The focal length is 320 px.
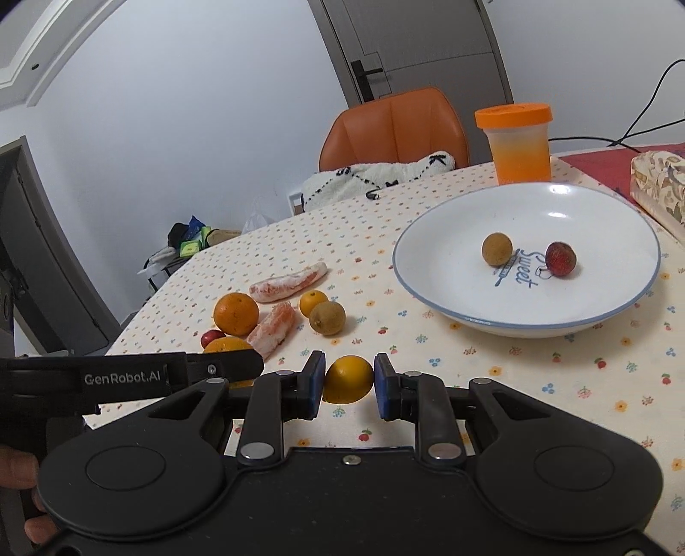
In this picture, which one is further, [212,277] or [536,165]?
[212,277]

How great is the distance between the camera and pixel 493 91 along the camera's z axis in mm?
1362

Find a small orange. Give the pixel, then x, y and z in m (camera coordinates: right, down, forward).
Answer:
[348, 378], at (-0.001, 0.037, 0.121)

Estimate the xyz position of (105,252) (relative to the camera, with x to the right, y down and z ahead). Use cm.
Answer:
(-202.8, -24.8, 205.7)

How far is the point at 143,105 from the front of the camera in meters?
1.471

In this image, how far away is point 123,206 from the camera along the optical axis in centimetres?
184.5

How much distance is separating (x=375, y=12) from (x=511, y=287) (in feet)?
5.547

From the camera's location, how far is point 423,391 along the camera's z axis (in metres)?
0.086

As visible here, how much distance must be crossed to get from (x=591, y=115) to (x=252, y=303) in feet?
3.972

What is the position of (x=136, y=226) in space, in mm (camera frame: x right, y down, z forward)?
(-1574, -407, 1928)

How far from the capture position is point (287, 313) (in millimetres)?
265

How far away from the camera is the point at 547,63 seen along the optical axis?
34.48 inches

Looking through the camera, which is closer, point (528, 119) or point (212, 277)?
point (528, 119)

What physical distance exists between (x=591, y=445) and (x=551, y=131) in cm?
152.8

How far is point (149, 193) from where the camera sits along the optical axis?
1.791 meters

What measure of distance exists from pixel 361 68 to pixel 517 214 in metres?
1.511

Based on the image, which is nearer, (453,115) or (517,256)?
(517,256)

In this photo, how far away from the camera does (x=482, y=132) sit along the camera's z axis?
1494 millimetres
